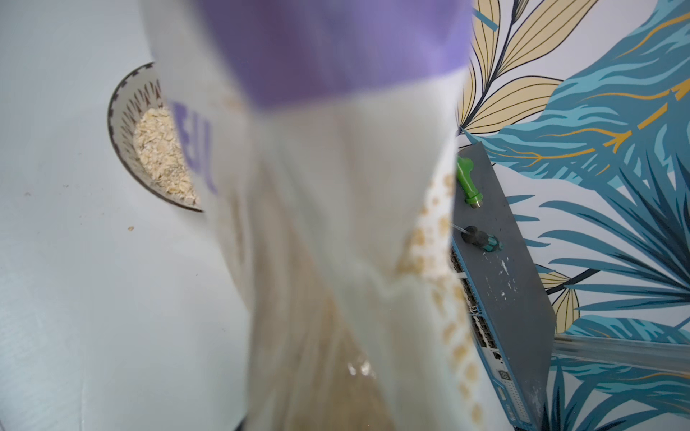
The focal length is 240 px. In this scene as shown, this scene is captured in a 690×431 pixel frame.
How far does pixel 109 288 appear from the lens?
171 millimetres

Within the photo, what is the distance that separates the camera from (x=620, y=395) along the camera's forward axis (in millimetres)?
462

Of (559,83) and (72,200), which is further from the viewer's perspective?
(559,83)

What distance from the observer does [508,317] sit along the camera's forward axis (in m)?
0.44

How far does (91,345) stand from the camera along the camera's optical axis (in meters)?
0.16

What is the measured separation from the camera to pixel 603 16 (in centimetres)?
40.4

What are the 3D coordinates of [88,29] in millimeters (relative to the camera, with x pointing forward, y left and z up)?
(199, 207, 140)

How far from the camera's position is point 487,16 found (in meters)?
0.50

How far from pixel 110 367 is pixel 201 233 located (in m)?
0.10

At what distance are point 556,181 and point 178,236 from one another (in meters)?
0.68

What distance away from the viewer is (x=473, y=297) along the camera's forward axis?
1.330ft

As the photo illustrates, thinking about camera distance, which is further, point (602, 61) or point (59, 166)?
point (602, 61)

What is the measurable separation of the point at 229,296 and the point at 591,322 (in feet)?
2.52

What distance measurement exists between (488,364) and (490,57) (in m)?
0.57

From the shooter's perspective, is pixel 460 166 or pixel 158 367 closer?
pixel 158 367

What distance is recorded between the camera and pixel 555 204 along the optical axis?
1.730 ft

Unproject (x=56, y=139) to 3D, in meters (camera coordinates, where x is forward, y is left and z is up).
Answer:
(0.172, 0.201, 0.048)

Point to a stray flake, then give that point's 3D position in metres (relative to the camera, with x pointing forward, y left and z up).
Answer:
(130,227), at (0.185, 0.159, -0.012)
